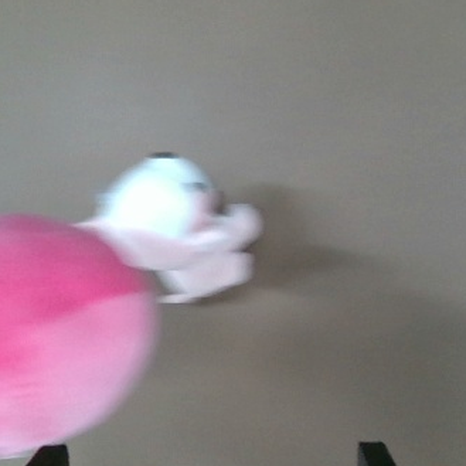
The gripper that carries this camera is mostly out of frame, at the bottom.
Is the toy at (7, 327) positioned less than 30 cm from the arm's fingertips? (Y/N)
Y

